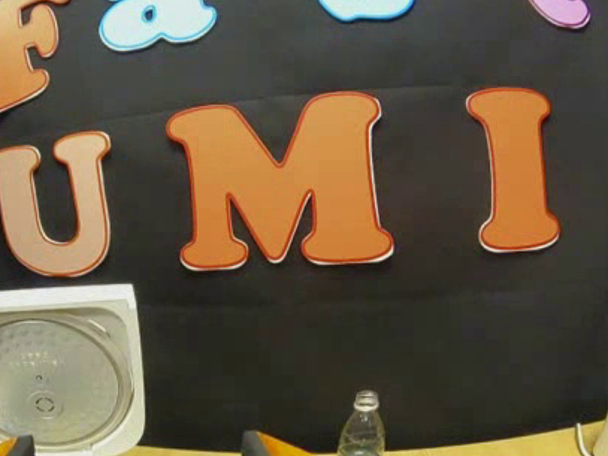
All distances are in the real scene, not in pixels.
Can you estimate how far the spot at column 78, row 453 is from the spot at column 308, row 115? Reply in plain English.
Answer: Roughly 64.2 cm.
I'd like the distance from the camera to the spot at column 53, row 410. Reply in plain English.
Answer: Around 44.9 cm.
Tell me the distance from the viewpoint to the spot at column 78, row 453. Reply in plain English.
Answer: That's 46.4 cm.
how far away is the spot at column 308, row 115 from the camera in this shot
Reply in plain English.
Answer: Its depth is about 75.0 cm.
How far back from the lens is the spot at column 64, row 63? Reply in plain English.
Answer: That's 81.2 cm.
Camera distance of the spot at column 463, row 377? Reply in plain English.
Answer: About 74.4 cm.
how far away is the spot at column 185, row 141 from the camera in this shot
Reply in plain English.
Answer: It's 77.6 cm away.
